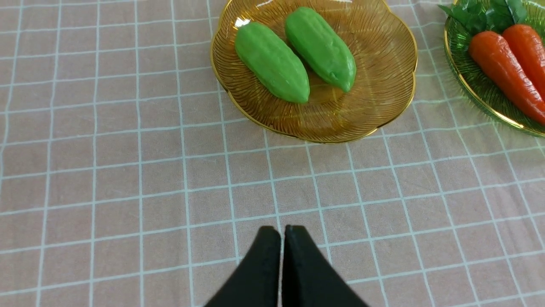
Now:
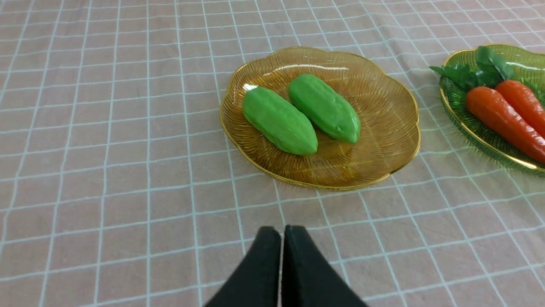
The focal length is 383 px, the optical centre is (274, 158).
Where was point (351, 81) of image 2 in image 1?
[354, 13]
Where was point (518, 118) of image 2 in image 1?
[519, 70]
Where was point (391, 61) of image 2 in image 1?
out of view
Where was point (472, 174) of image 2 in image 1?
[460, 126]
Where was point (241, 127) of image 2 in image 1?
[232, 65]
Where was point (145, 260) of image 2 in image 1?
[137, 200]
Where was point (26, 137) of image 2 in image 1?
[11, 66]
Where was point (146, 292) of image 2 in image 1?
[139, 230]
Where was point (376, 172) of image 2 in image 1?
[366, 122]
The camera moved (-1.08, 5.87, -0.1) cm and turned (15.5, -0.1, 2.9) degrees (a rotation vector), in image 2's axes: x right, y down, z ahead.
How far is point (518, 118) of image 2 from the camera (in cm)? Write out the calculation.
Match in image 1: (519, 70)
Lens distortion: small
Without the rotation = (519, 70) rotated by (-15.5, 0.1, -2.9) degrees = (511, 163)
Disparity in y = 163 - 118 = 45 px
Pixels from centre = 163 - 158 = 5 px
Depth = (focal length * move down - pixels from centre * move ahead) / disparity = (383 * 5.87 - 5 * (-0.1)) / 45 = (2248.21 - (-0.5)) / 45 = 2248.71 / 45 = 50.0 cm
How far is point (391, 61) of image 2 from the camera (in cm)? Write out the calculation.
Match in image 1: out of view, so can't triangulate
Depth by eye ≈ 61.0 cm
